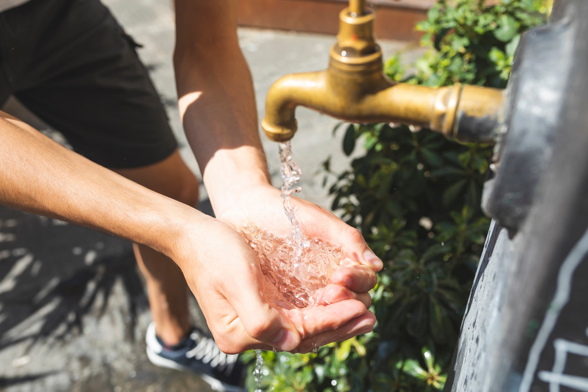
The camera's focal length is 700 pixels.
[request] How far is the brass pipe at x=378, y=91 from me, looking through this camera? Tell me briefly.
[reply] Looks like 45.4 cm.
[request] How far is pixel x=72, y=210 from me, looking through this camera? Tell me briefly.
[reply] Looks like 55.9 cm.
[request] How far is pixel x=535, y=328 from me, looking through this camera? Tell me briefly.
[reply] Looks like 37.5 cm.
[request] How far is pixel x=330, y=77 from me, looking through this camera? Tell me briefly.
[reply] Looks like 45.7 cm.
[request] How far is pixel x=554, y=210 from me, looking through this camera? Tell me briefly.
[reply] Looks like 35.6 cm.
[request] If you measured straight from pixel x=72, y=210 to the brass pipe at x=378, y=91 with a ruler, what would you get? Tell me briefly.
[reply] roughly 26.7 cm
